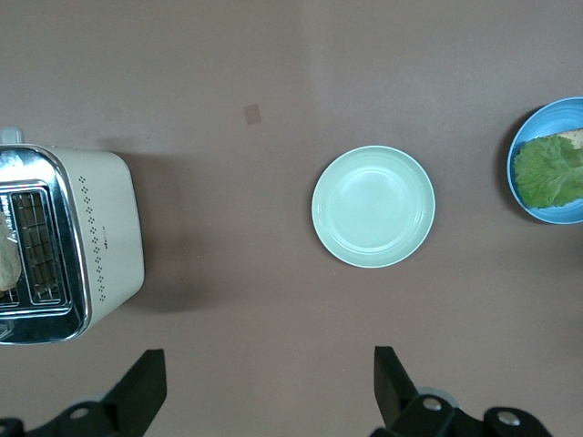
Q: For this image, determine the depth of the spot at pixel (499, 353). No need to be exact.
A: about 63 cm
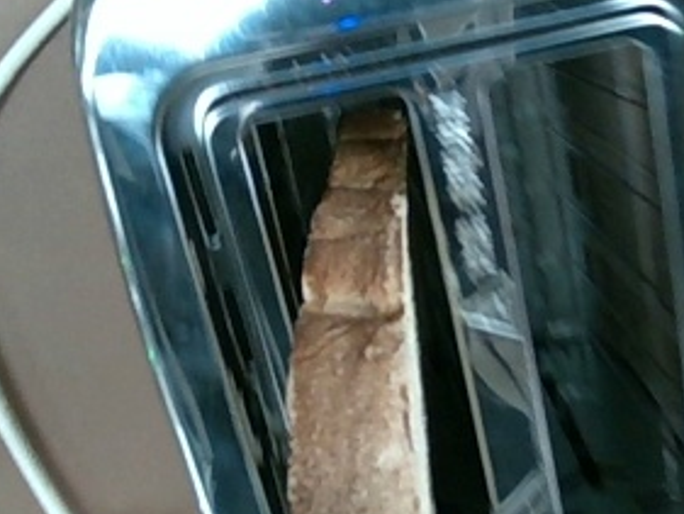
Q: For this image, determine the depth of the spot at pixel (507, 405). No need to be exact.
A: about 22 cm
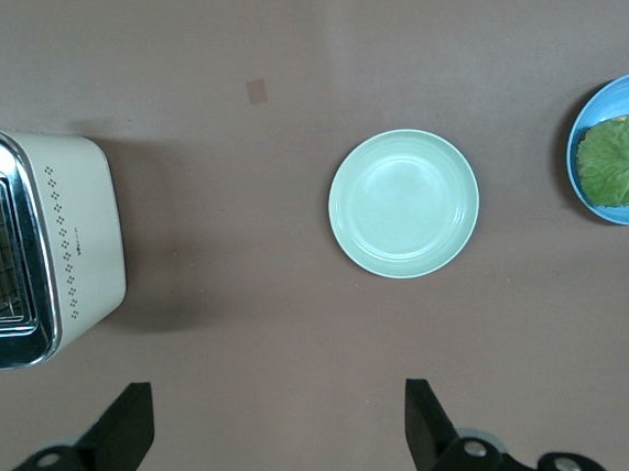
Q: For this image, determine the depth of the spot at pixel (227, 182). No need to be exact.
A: about 58 cm
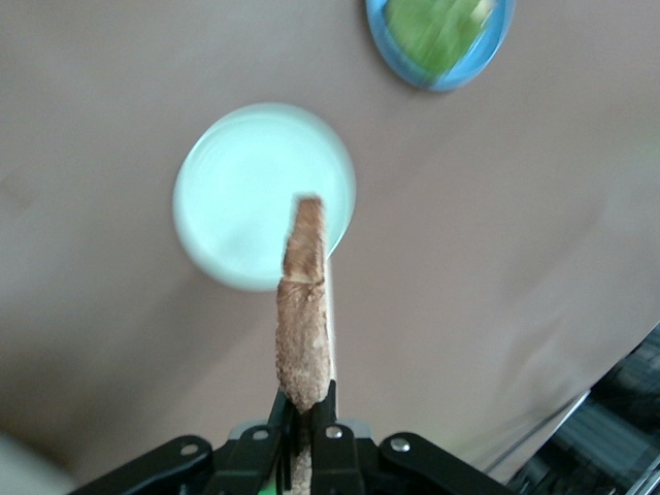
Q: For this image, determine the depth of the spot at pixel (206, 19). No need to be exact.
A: about 41 cm
